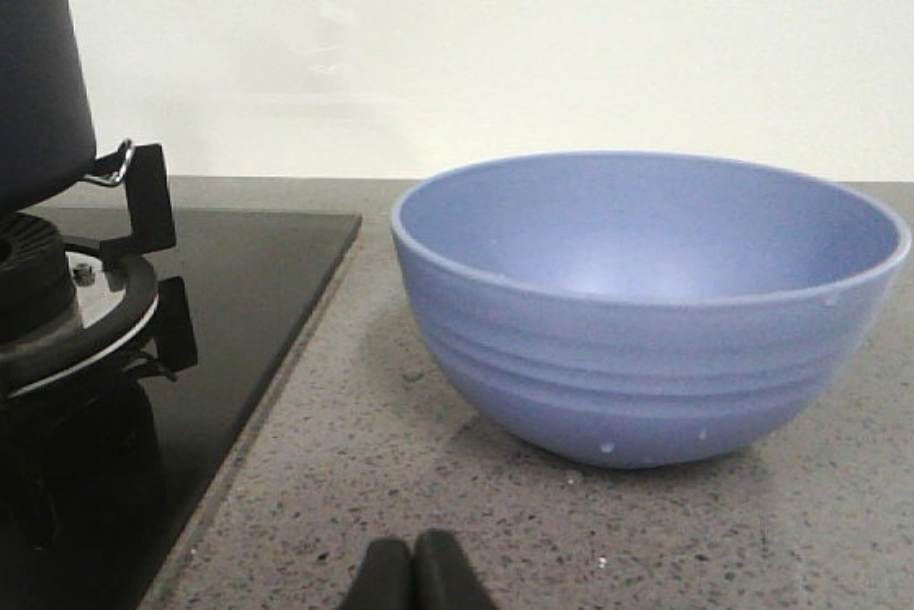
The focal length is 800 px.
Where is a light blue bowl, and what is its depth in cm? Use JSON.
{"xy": [638, 309], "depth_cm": 18.2}
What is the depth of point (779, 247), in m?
0.28
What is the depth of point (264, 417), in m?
0.28
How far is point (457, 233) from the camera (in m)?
0.29
